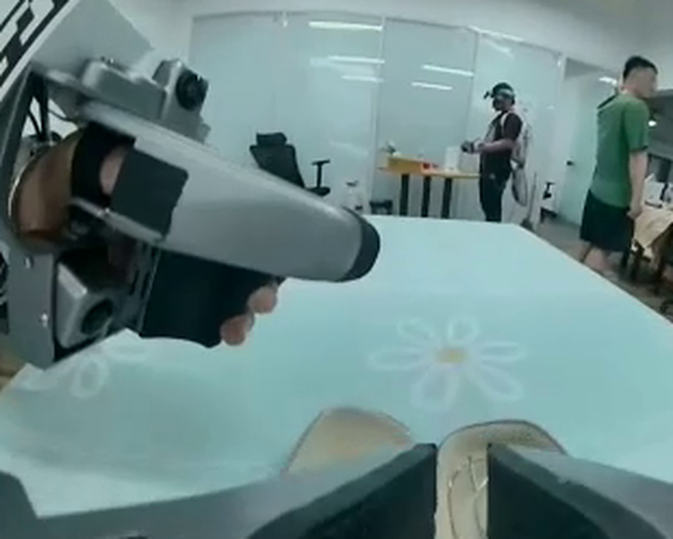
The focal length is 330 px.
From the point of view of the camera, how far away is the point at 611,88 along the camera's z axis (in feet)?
9.95

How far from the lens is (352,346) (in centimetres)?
32.7

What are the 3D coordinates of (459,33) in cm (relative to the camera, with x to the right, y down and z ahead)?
(117.8, -271.7, 312.7)

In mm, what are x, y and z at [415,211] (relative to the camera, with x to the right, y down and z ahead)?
(849, -649, 3562)

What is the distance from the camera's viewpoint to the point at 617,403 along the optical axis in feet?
0.66

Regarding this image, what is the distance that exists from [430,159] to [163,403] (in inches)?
152.97

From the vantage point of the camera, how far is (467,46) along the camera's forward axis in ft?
10.37

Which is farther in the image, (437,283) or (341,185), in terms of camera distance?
(341,185)

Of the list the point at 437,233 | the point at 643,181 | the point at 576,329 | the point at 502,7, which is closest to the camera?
the point at 576,329

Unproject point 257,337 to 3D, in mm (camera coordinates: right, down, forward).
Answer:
(-84, 70, 354)

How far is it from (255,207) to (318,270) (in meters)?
0.03

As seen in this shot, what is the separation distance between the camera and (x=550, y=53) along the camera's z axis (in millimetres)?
2988

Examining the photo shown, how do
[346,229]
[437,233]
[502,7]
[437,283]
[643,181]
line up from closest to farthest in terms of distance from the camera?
[346,229], [437,283], [437,233], [643,181], [502,7]

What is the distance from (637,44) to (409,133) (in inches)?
131.73

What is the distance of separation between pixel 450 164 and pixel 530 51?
2.05 metres

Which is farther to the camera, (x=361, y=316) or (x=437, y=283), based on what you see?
(x=437, y=283)

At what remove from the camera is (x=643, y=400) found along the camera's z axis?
19.4 cm

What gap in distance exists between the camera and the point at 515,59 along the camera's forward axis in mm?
3111

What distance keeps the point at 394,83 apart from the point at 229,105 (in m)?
1.87

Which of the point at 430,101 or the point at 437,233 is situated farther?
the point at 430,101

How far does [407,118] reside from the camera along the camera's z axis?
3561 mm

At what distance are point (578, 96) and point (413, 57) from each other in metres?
2.40

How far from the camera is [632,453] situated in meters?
0.15
